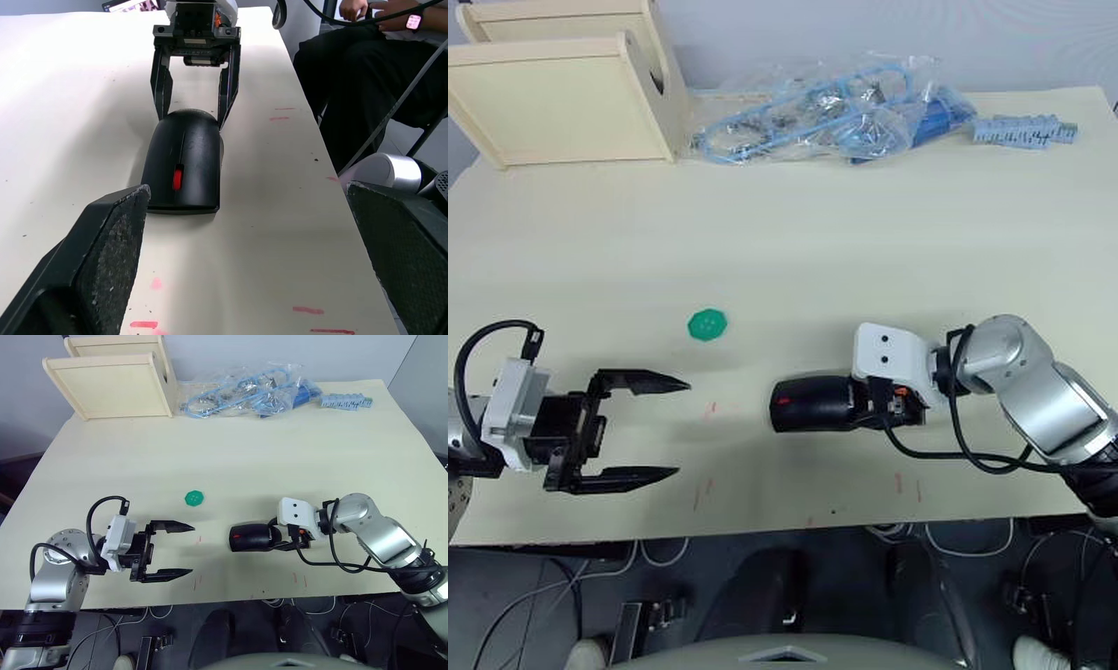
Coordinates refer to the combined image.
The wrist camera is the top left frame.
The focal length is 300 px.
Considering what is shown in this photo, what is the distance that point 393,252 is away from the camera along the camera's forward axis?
77 mm

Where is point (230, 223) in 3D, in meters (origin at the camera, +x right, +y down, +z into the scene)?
(0.005, 0.039, 0.204)

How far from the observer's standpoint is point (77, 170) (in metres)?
0.26

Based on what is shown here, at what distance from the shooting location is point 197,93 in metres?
0.35

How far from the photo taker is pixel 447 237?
2.53 inches

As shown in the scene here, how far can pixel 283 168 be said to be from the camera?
9.63 inches

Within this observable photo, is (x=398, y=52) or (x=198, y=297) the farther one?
(x=398, y=52)

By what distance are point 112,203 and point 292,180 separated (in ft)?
0.59

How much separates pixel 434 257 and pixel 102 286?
0.07 m

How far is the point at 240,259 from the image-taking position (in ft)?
0.59

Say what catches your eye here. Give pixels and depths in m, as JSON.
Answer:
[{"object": "seated person", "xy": [377, 67], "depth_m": 0.860}]

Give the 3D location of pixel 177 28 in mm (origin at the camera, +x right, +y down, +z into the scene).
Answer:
(-40, -119, 245)

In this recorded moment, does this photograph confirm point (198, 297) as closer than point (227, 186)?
Yes

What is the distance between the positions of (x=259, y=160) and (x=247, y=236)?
0.261 ft

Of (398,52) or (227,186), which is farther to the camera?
(398,52)

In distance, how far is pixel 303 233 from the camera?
193 millimetres

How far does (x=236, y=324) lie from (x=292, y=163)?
0.14 metres

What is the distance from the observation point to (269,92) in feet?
1.14
